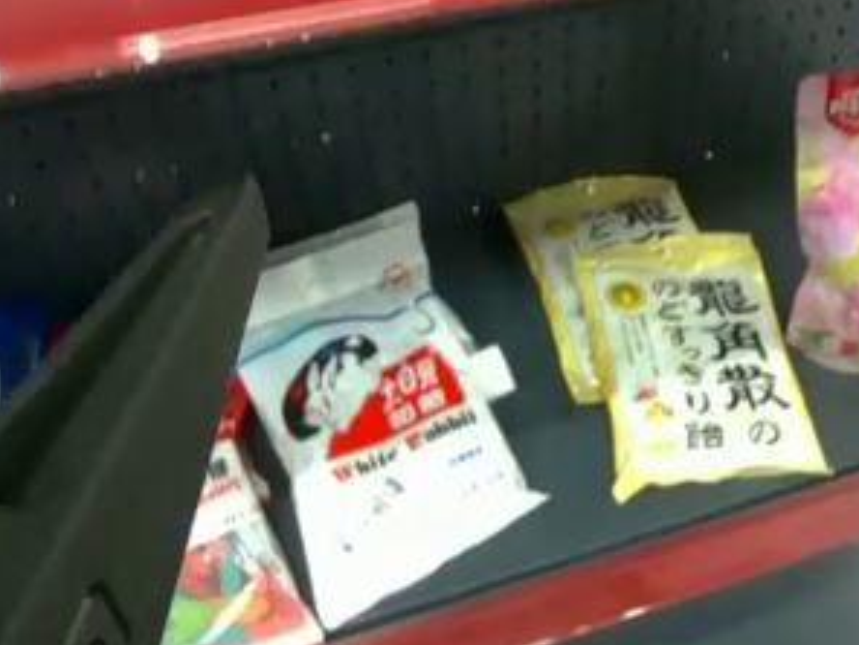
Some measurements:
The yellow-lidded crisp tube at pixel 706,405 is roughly 0.123 m across.
